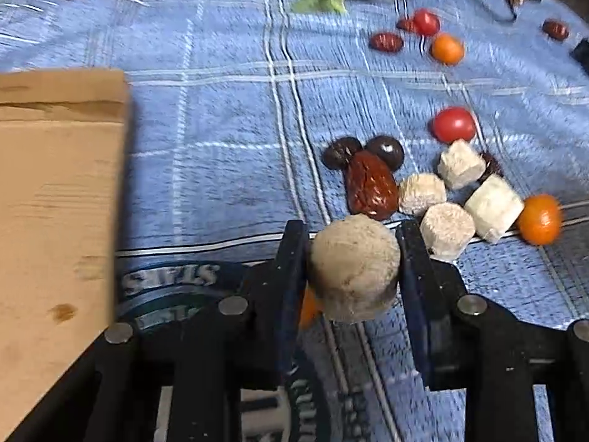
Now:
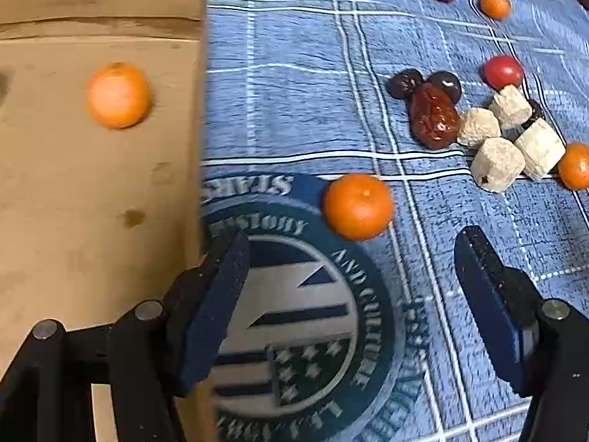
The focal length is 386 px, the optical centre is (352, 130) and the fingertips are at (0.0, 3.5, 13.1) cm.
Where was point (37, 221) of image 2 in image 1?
out of view
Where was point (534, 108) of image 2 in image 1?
[488, 162]
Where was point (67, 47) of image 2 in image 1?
[5, 133]
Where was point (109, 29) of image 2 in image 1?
[41, 114]
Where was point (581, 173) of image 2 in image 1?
[543, 228]
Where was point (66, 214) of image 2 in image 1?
[3, 308]
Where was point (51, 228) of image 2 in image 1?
out of view
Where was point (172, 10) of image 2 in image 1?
[96, 94]
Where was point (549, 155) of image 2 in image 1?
[505, 215]
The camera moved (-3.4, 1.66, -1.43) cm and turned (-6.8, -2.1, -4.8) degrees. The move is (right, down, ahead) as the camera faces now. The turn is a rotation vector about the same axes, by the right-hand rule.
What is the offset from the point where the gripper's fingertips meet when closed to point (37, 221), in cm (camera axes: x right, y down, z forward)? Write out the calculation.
Same point in image 1: out of view, so can't triangulate
Depth by eye ≈ 13.7 cm
Right of the camera ≈ -15.3 cm
Down from the camera ≈ 4.4 cm
From the fingertips = (right, down, depth) - fingertips = (-15.3, 4.4, 13.7) - (0.0, 3.5, 13.1) = (-15.3, 0.9, 0.6) cm
Would closing now pinch that exact spot? no
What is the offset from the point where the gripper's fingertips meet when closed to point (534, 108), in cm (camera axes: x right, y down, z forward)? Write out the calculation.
Same point in image 1: (488, 162)
Lens distortion: too large to triangulate
Depth by eye ≈ 27.0 cm
Right of the camera ≈ 13.8 cm
Down from the camera ≈ -1.7 cm
From the fingertips = (right, down, depth) - fingertips = (13.8, -1.7, 27.0) - (0.0, 3.5, 13.1) = (13.8, -5.2, 13.9) cm
Would closing now pinch that exact spot? no
